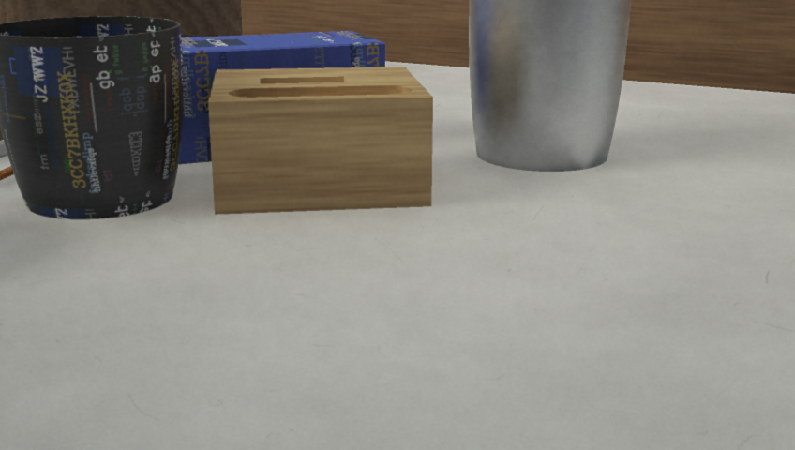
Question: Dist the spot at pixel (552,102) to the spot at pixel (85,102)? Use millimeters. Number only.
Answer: 198

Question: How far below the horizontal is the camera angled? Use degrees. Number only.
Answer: 18

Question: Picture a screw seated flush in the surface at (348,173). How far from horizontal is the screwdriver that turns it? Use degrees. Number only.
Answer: 0

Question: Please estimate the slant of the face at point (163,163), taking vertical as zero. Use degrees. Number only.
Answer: 11

